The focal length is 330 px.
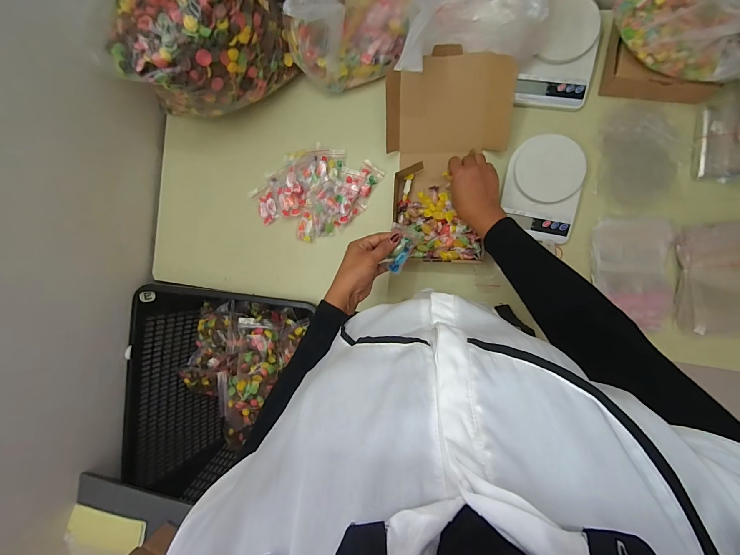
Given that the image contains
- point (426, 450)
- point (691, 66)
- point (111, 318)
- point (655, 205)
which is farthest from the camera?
point (111, 318)

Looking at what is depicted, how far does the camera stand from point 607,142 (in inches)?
22.49

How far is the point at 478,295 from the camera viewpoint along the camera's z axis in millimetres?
630

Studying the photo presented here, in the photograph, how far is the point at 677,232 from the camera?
1.809 feet

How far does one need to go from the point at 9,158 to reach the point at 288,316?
0.537 meters

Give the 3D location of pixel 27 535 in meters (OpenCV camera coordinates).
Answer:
(-0.550, 0.414, 0.528)

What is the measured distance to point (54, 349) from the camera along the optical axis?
0.577 m

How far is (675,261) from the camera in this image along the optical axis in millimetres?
556

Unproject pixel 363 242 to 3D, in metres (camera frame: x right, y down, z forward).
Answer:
(-0.009, -0.053, 0.503)

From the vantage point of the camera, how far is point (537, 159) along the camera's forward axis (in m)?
0.574

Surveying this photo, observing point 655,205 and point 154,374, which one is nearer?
point 655,205

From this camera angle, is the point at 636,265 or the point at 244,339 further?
the point at 244,339

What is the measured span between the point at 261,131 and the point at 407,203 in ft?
1.143

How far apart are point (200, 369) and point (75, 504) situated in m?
0.316

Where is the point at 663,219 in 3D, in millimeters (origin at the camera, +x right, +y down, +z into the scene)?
(499, -98, 559)

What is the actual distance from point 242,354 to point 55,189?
1.525ft

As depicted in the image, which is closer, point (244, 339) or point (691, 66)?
point (691, 66)

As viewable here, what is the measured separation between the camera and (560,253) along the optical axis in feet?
1.955

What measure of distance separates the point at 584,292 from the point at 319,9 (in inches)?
22.16

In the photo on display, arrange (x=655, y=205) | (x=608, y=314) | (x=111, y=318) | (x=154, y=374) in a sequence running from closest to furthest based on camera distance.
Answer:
(x=608, y=314), (x=655, y=205), (x=111, y=318), (x=154, y=374)

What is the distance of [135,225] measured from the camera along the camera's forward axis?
0.746 m

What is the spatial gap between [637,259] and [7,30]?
1.052m

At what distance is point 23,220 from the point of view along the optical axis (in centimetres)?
54.6
